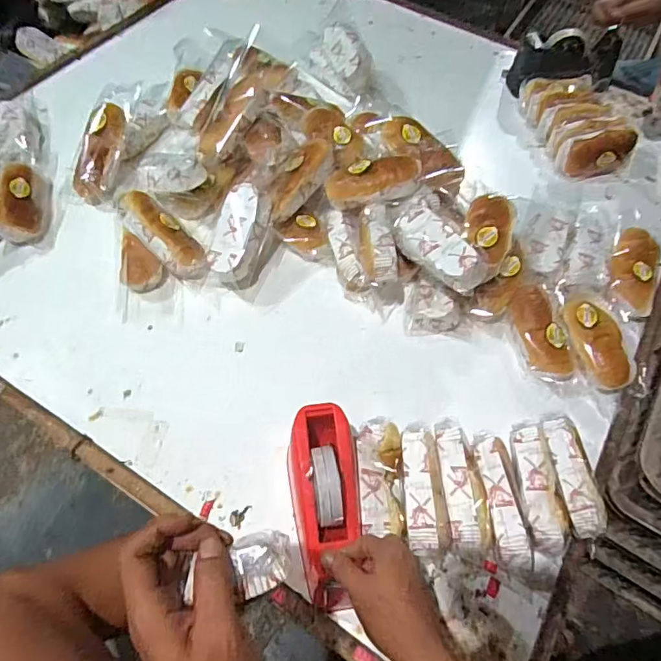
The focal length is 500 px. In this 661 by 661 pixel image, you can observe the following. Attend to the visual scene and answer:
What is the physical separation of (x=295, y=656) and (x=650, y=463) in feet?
1.840

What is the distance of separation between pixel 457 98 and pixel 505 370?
67.9 cm

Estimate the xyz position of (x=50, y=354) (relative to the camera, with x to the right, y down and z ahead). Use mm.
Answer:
(-391, 33, 700)

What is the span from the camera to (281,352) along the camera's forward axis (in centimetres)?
71.0

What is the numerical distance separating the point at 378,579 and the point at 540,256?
0.545 meters

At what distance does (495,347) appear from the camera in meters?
0.730

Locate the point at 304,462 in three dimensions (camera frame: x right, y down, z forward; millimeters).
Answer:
(-29, 144, 547)

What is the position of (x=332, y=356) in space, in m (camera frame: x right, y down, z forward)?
(0.003, 0.036, 0.705)

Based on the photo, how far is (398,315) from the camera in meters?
0.740

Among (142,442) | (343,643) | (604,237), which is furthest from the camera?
(604,237)

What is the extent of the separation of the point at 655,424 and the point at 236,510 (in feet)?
1.664

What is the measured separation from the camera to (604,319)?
0.692 meters

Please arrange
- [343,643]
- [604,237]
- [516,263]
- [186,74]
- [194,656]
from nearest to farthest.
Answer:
[194,656], [343,643], [516,263], [604,237], [186,74]

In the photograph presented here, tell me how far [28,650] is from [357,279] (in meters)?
0.548

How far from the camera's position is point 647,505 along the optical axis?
60.5cm

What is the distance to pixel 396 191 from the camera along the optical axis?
739 millimetres

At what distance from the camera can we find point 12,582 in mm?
460

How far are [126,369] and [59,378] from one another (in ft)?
0.284

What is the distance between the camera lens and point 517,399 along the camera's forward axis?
0.684 m

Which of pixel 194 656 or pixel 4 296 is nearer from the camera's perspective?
pixel 194 656

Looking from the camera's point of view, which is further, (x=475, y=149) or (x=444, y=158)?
(x=475, y=149)

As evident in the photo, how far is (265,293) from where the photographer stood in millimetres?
759

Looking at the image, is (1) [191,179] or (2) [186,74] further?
(2) [186,74]
